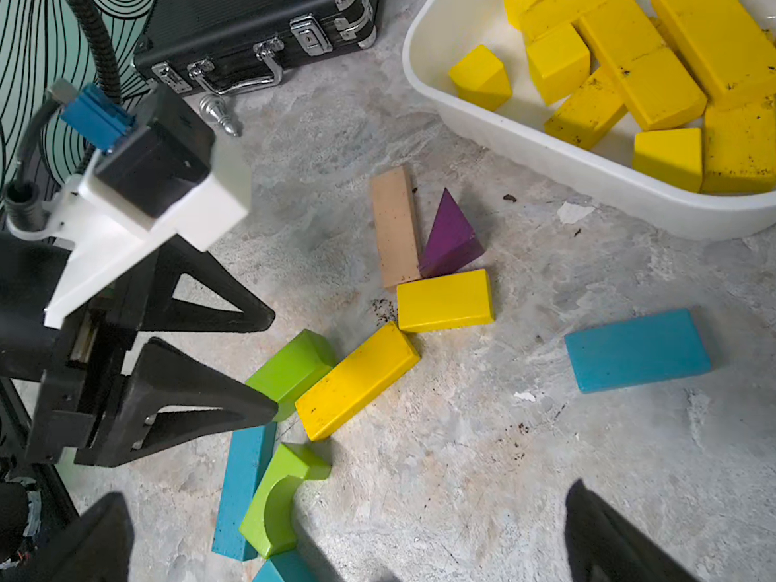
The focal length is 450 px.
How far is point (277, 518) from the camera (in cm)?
29.3
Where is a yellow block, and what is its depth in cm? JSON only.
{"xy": [385, 357], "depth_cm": 29.5}
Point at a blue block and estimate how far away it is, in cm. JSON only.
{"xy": [649, 349], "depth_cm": 23.0}
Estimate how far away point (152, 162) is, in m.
0.146
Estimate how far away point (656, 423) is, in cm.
23.0
